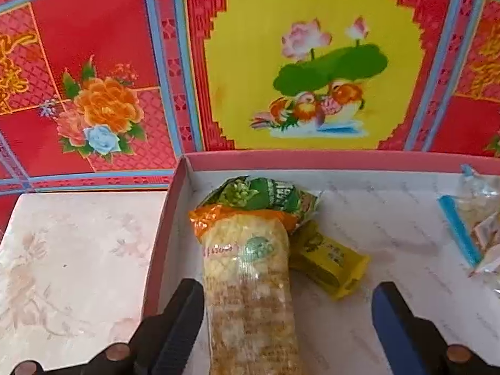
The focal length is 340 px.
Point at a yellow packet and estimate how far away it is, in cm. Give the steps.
Position in the image: (331, 264)
Opposite edges: (312, 279), (337, 241)
Apparent size = sqrt((337 - 312)**2 + (279 - 241)**2) = 45 px
Actual size ~ 2.4 cm
Depth = focal length * actual size / apparent size = 340 * 2.4 / 45 = 18.1 cm
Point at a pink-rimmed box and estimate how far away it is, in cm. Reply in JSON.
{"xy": [380, 207], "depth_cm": 21.5}
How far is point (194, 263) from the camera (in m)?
0.182
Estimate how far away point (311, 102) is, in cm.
17.9
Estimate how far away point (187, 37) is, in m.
0.143
